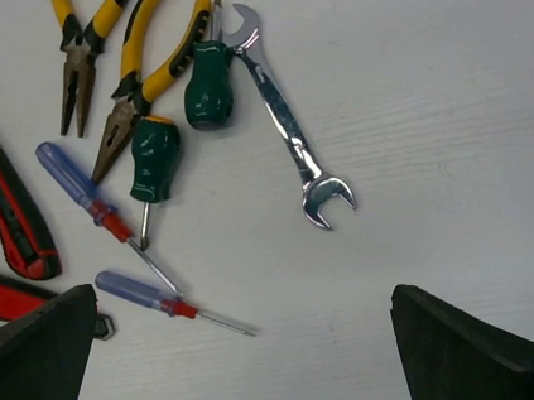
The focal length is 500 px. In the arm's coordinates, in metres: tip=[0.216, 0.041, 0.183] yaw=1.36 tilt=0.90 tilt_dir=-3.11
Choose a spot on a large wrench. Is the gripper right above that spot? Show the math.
Large wrench: at (285, 117)
Going straight down, the gripper lands at: (328, 262)
Error right in the image ≈ -0.027 m
Error up in the image ≈ 0.099 m
Image right, in the arm's axes = (cos(yaw), sin(yaw)) = (cos(1.36), sin(1.36)) = (0.209, 0.978)
Image up, in the arm's axes = (-sin(yaw), cos(yaw)) = (-0.978, 0.209)
Move = error right * image right + error up * image up = -0.027 * (0.209, 0.978) + 0.099 * (-0.978, 0.209) = (-0.102, -0.006) m
Goal = tip + move = (0.216, 0.041) + (-0.102, -0.006) = (0.114, 0.035) m
Length of the move = sqrt((-0.102)^2 + (-0.006)^2) = 0.102 m
Lined up (within 0.02 m)? 0.102 >= 0.02, so no
